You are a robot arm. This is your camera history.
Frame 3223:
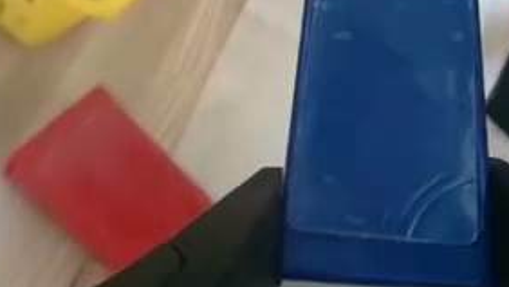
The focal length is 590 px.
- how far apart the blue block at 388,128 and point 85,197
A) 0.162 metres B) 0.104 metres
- B
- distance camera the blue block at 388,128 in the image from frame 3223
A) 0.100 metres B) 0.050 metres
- A
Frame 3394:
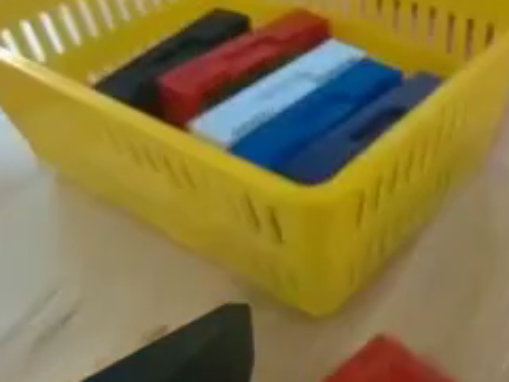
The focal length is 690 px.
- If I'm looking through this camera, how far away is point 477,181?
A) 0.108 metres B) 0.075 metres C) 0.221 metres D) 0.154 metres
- C
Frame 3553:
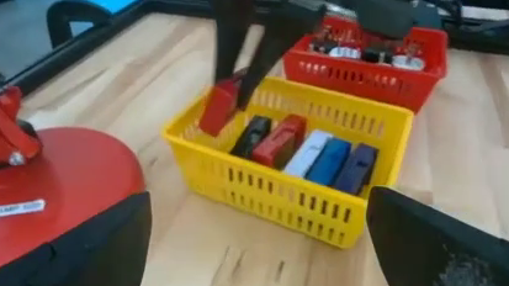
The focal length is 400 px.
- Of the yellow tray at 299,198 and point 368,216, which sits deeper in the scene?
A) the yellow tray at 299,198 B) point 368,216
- A
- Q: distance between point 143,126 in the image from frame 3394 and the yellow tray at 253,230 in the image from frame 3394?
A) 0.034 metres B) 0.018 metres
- A
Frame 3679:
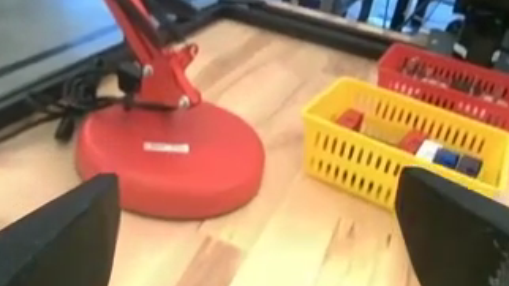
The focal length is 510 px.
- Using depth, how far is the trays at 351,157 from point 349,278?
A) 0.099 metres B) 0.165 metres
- A
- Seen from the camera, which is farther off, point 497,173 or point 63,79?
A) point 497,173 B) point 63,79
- B
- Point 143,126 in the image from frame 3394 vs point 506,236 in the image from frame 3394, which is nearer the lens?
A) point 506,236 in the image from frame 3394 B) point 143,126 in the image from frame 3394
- B
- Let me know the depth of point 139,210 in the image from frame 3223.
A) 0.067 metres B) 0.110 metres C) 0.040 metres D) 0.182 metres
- D
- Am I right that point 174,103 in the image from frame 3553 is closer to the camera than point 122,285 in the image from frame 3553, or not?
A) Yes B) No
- B
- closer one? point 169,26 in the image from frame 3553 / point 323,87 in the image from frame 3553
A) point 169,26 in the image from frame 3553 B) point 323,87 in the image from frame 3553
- B
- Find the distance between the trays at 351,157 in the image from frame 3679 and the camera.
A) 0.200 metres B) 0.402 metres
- B
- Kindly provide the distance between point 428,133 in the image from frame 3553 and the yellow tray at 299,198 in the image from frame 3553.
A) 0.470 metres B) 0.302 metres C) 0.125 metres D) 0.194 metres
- D
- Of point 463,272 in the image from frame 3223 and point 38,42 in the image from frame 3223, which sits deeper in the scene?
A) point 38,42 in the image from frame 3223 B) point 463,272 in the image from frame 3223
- A
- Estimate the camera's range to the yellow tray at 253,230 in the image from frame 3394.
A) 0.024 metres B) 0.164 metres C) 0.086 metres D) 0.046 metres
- B
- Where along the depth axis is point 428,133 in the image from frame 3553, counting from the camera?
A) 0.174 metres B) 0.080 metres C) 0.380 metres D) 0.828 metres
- C
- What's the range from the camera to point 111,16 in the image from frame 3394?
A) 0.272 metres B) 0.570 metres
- A
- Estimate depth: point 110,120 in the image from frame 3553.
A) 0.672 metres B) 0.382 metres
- B
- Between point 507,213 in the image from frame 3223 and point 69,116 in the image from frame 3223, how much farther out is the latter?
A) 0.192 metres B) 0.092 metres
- B
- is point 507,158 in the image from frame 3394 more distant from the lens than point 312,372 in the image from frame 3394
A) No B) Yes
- B
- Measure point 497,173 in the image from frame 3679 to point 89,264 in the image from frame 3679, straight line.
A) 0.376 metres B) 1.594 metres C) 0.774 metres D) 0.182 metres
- A
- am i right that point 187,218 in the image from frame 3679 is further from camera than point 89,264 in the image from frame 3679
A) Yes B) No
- A
